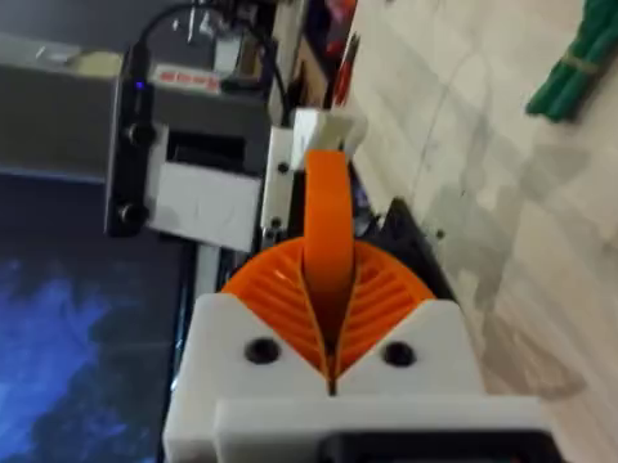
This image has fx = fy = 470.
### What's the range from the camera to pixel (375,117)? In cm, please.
68.9cm

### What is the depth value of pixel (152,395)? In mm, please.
2174mm

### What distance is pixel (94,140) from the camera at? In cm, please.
304.2cm

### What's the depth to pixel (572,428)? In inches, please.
11.6in

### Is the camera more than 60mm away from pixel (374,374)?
yep

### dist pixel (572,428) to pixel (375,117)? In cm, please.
49.6cm

